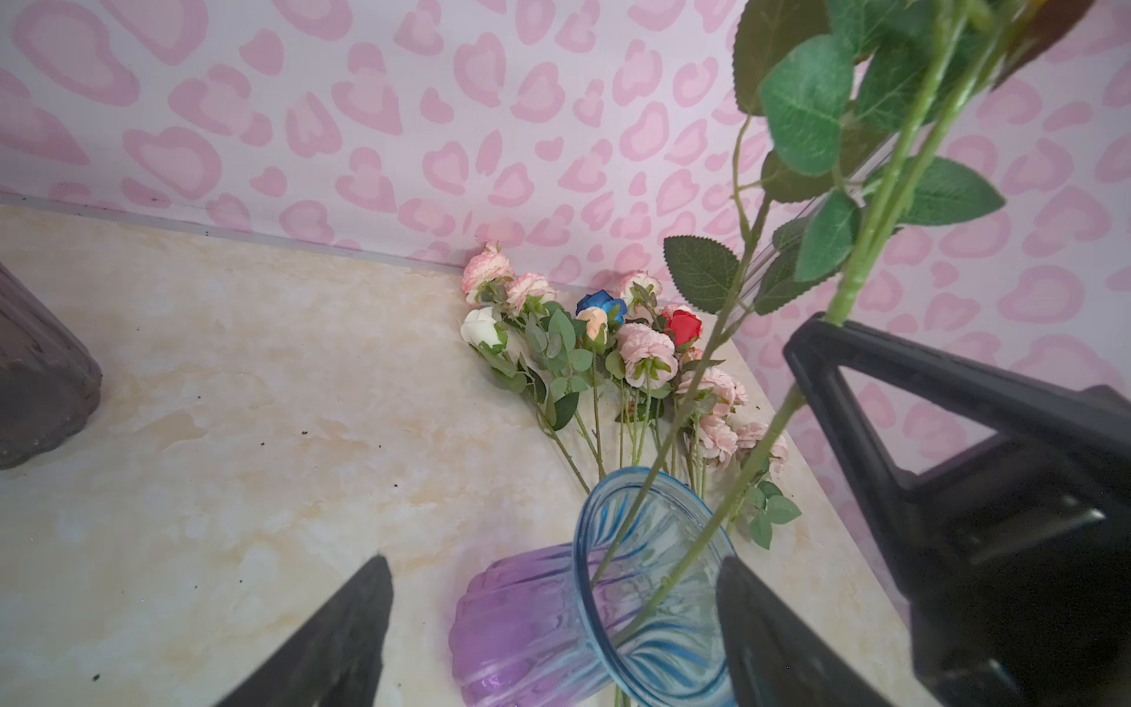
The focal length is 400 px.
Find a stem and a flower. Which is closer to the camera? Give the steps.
Stem: at (657, 600), depth: about 20.8 cm
Flower: at (645, 347), depth: about 52.4 cm
Comparison: 20.8 < 52.4
Closer to the camera: stem
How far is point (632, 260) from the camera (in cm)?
70.8
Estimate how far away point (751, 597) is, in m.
0.079
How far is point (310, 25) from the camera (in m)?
0.356
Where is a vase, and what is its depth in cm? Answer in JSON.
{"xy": [536, 627], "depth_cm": 23.6}
